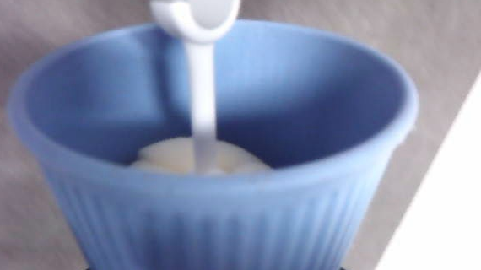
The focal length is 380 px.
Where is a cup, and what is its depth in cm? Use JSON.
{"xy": [219, 208], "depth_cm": 5.5}
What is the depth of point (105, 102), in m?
0.101
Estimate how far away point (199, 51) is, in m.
0.084
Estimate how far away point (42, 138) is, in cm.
6.1
